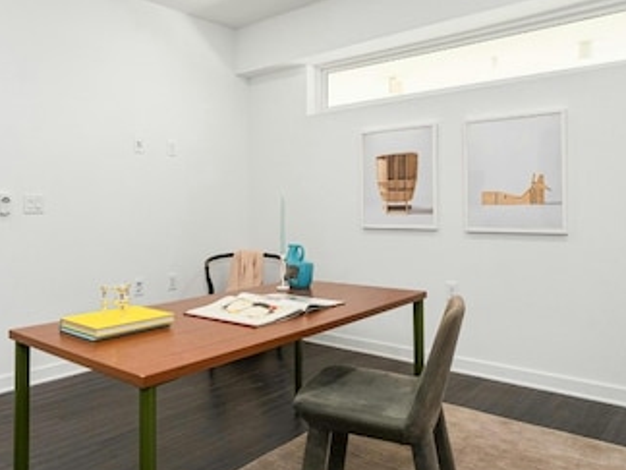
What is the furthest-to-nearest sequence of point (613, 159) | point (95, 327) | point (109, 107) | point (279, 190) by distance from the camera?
1. point (279, 190)
2. point (109, 107)
3. point (613, 159)
4. point (95, 327)

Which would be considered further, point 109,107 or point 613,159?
point 109,107

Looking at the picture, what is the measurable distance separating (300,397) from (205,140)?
3.15m

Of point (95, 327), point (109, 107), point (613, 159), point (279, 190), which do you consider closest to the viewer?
point (95, 327)

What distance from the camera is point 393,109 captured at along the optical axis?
4.03 metres

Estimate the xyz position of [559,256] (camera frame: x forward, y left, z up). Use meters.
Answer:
(3.38, -1.50, -0.13)

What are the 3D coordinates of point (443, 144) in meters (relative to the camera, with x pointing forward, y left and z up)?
(3.79, -0.90, 0.64)

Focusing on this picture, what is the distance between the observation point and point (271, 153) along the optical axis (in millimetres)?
4754

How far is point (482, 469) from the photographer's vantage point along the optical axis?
7.69ft

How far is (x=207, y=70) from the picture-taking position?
4506 millimetres

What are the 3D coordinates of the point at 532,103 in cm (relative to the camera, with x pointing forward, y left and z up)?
(343, -136, 83)

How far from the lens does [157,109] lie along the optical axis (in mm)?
4119

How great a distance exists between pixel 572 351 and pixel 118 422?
2681 millimetres

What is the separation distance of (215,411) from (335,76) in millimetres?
2932

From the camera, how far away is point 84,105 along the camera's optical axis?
143 inches

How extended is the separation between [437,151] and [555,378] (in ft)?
5.38

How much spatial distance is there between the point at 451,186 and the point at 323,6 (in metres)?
1.75

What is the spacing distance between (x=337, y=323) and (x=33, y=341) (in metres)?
1.00

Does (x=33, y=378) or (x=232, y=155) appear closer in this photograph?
(x=33, y=378)

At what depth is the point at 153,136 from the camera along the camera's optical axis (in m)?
4.09

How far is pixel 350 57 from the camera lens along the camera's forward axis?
4.29 meters

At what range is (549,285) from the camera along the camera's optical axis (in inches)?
135

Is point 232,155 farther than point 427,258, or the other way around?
point 232,155
